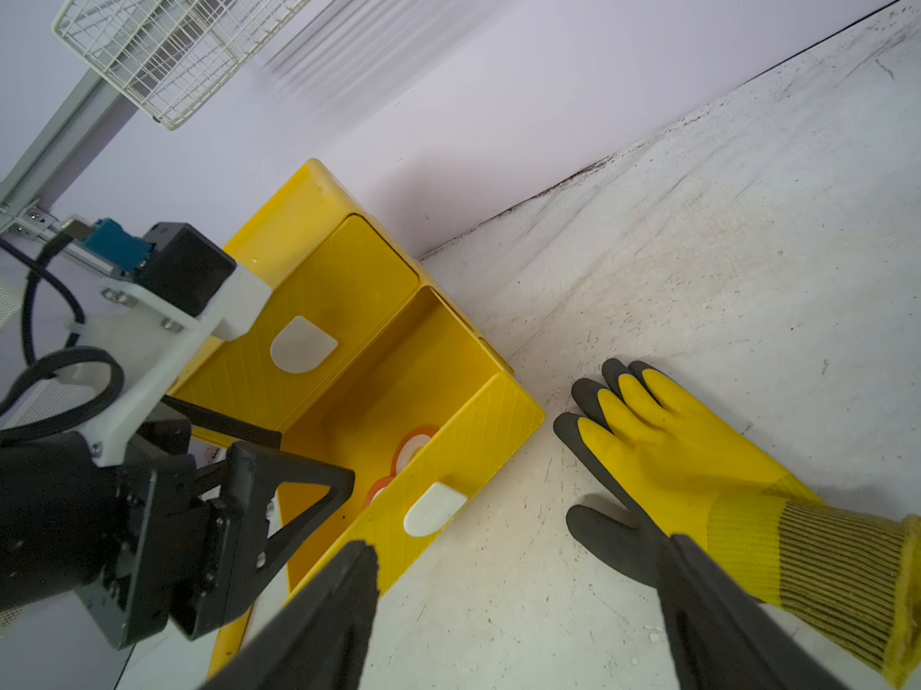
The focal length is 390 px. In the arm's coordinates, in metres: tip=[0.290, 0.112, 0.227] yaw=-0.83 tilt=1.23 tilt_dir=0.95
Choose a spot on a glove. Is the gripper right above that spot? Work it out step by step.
Glove: pixel (848, 568)
Going straight down, the gripper lands at: (694, 638)
Error right in the picture ≈ 0.085 m
Error up in the picture ≈ 0.019 m
Picture right, in the arm's axes = (cos(yaw), sin(yaw)) = (cos(-0.83), sin(-0.83)) = (0.675, -0.738)
Picture up, in the arm's axes = (-sin(yaw), cos(yaw)) = (0.738, 0.675)
Move = error right * picture right + error up * picture up = 0.085 * (0.675, -0.738) + 0.019 * (0.738, 0.675) = (0.071, -0.050) m
Target = tip + move = (0.290, 0.112) + (0.071, -0.050) = (0.361, 0.062) m
Length of the move = sqrt(0.071^2 + (-0.050)^2) = 0.087 m
Lined up (within 0.02 m)? 0.087 >= 0.02, so no
